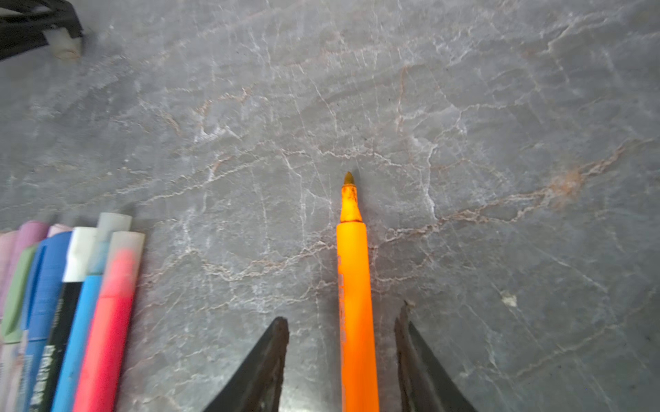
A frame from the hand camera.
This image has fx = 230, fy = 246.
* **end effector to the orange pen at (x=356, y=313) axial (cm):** 1
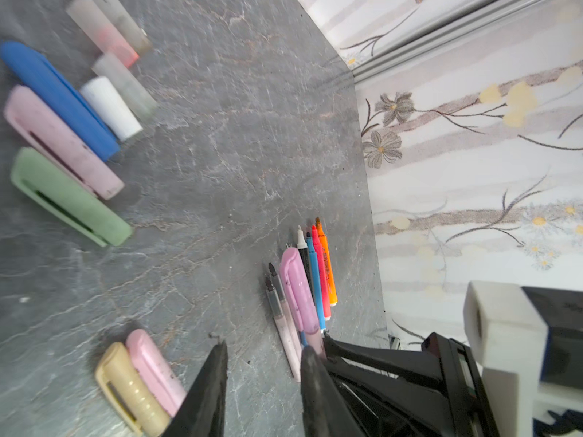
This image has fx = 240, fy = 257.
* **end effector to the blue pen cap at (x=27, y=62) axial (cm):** 7
